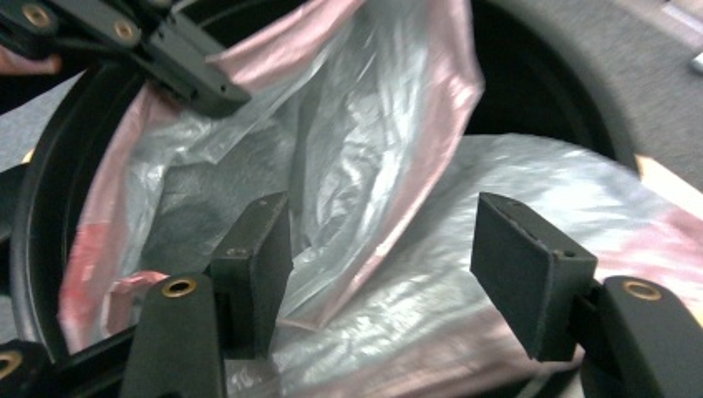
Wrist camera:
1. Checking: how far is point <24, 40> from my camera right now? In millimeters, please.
approximately 105 millimeters
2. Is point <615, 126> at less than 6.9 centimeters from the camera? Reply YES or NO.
NO
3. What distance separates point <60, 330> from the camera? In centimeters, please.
approximately 13.1 centimeters
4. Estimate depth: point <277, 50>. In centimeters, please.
approximately 14.4 centimeters
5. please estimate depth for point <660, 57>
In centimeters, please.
approximately 125.9 centimeters
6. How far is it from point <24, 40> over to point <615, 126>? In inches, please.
approximately 8.3 inches
